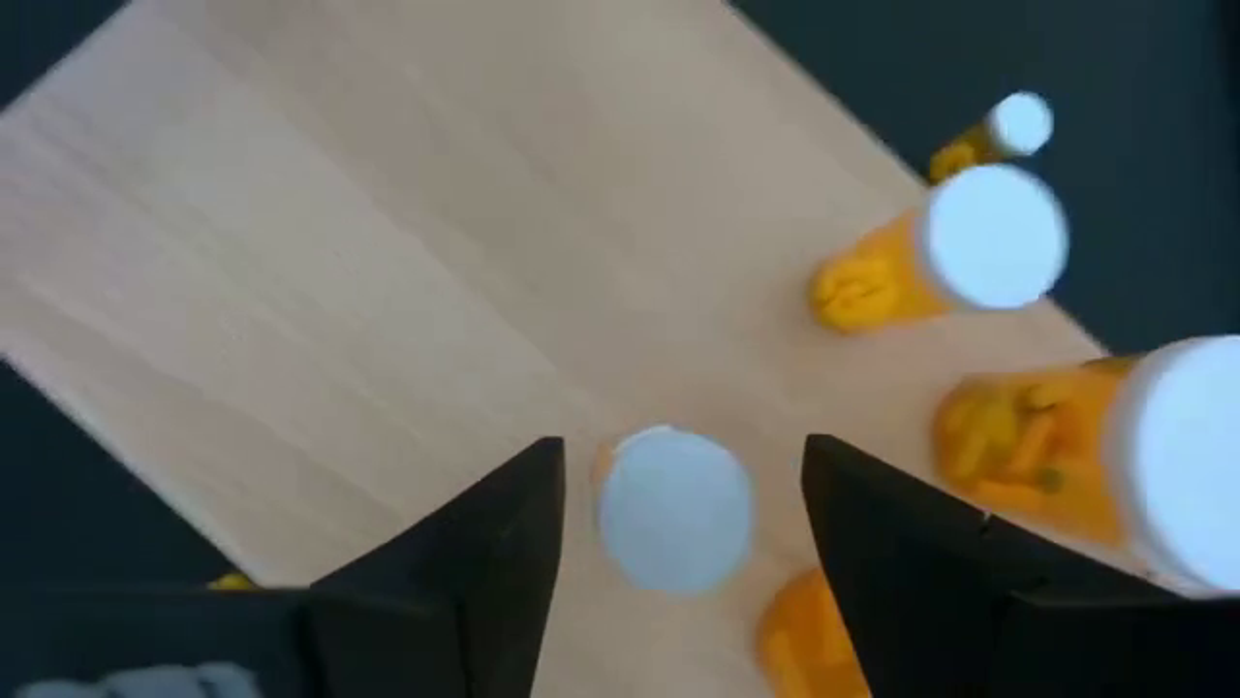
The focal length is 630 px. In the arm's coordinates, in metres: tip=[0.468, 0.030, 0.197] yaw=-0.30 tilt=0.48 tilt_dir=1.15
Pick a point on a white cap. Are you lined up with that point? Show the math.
White cap: pixel (679, 493)
Spot straight below the gripper: (683, 459)
Offset right in the image ≈ -0.002 m
Offset up in the image ≈ -0.005 m
Image right, in the arm's axes = (cos(yaw), sin(yaw)) = (cos(-0.30), sin(-0.30)) = (0.955, -0.296)
Image up, in the arm's axes = (-sin(yaw), cos(yaw)) = (0.296, 0.955)
Move = offset right × image right + offset up × image up = -0.002 × (0.955, -0.296) + (-0.005) × (0.296, 0.955) = (-0.003, -0.004) m
Target = tip + move = (0.468, 0.030) + (-0.003, -0.004) = (0.465, 0.026) m
Distance to move = √((-0.003)² + (-0.004)²) = 0.005 m
Lined up (within 0.02 m)? 0.005 < 0.02, so yes
